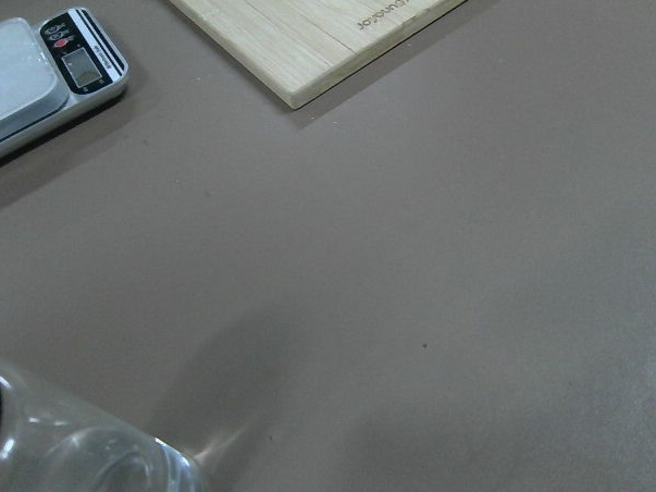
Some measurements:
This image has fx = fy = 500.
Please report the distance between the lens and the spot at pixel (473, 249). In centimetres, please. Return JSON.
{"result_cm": 30.5}
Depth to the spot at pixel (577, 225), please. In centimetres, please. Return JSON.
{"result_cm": 30.2}
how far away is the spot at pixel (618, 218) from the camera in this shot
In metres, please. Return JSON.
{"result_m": 0.301}
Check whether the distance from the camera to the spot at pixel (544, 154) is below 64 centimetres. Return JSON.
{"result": true}
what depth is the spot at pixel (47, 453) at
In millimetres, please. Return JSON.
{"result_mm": 150}
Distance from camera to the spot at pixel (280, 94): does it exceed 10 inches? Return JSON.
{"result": true}
